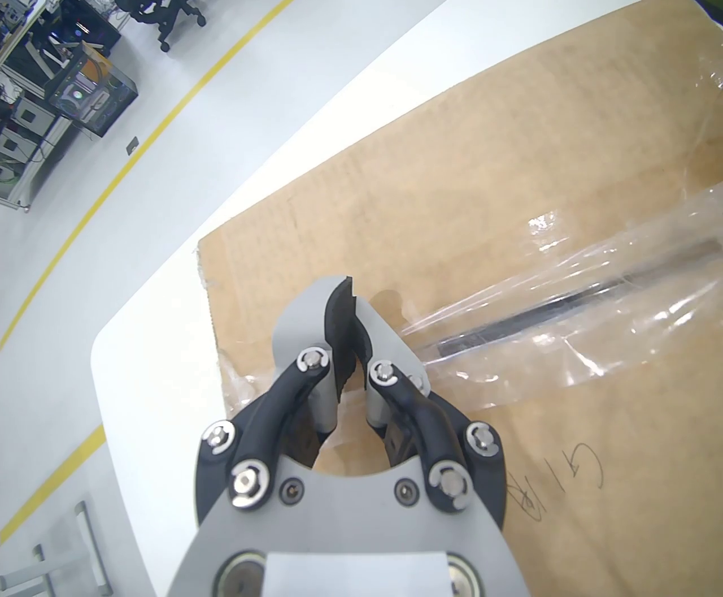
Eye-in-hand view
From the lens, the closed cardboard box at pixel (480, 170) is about 14.4cm away.
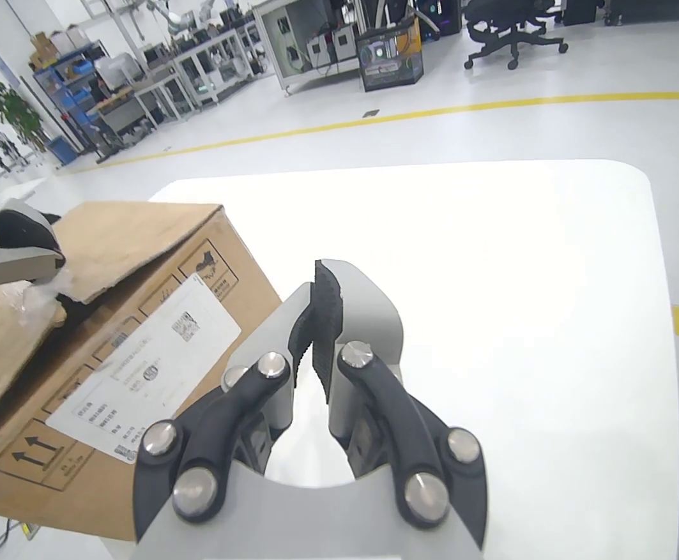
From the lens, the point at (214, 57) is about 449.0cm away.
